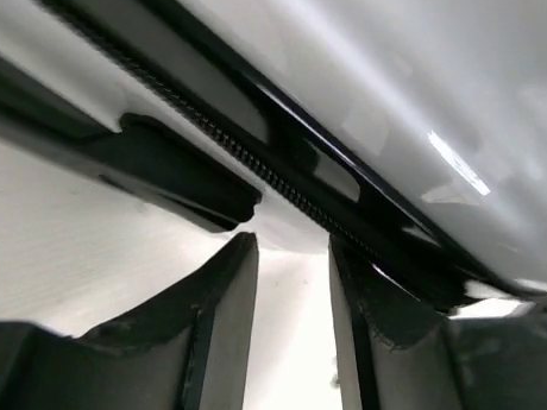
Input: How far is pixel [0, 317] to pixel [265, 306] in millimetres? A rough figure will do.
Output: About 119 mm.
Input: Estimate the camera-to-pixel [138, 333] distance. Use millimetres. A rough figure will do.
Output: About 73 mm.
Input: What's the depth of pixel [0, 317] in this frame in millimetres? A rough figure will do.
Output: About 176 mm.
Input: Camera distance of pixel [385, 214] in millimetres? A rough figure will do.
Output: About 111 mm.
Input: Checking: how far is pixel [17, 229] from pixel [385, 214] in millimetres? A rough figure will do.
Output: About 140 mm.
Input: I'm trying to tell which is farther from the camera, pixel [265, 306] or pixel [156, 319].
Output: Pixel [265, 306].
